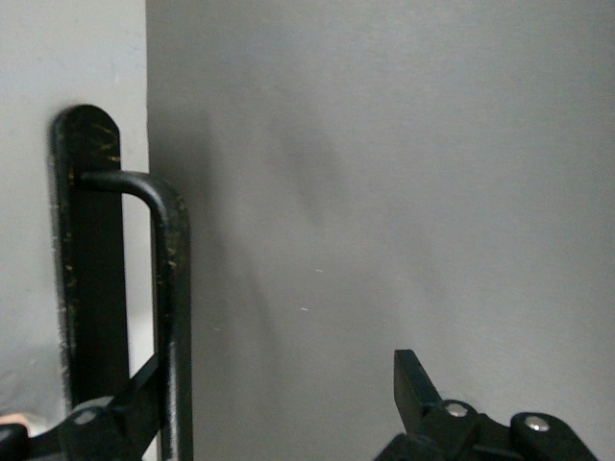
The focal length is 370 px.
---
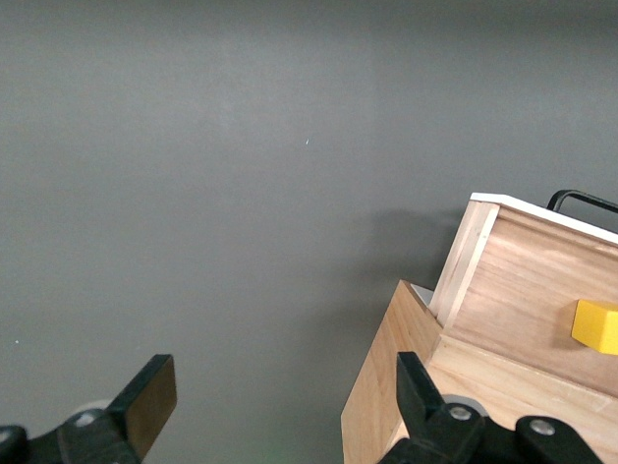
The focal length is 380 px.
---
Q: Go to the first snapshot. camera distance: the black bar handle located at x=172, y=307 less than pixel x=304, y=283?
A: yes
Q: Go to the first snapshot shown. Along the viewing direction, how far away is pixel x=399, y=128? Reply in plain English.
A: Roughly 25.4 cm.
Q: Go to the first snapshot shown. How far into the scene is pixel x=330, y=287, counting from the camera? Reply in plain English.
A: 27.8 cm or so.
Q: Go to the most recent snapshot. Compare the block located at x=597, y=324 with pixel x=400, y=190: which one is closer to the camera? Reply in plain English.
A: The block located at x=597, y=324, by the look of it.
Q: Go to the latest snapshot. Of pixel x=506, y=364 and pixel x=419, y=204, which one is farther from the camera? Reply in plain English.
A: Pixel x=419, y=204 is more distant.
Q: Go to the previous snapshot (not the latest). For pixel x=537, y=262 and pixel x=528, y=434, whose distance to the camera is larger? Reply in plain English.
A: It would be pixel x=537, y=262.
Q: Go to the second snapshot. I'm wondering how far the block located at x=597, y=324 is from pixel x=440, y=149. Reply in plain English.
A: I'd say 29.4 cm.
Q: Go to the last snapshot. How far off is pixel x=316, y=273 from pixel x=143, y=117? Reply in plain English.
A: About 35.0 cm.
